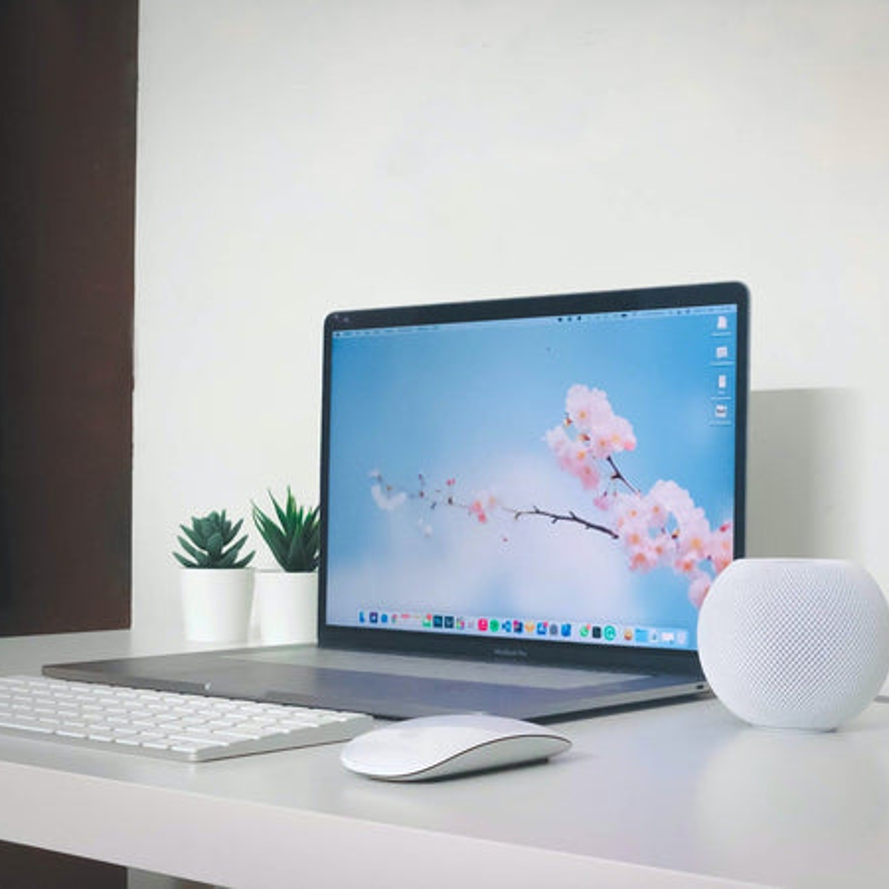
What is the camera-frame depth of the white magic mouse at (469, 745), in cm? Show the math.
Edge pixels: (345, 768), (560, 733)
True size parallel to the image plane: about 10.8 cm
Apparent size = sqrt((560 - 345)^2 + (768 - 733)^2) = 218 px
Focal length: about 1420 px
Distance = focal length * true size / apparent size = 1420 * 10.8 / 218 = 70.3 cm
